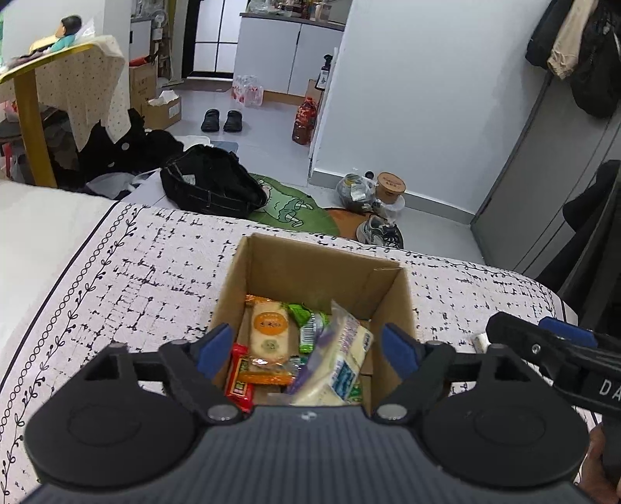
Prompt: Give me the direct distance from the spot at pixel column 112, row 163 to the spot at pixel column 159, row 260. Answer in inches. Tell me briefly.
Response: Straight line: 41.5 in.

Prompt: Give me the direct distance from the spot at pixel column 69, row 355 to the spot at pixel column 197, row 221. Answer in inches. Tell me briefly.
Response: Straight line: 9.8 in.

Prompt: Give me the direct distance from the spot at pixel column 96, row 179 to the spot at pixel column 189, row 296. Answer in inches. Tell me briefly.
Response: Straight line: 41.9 in.

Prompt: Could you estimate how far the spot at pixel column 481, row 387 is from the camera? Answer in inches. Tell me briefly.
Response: 2.4 in or so.

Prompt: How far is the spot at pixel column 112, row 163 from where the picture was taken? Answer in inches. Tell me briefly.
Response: 40.1 in.

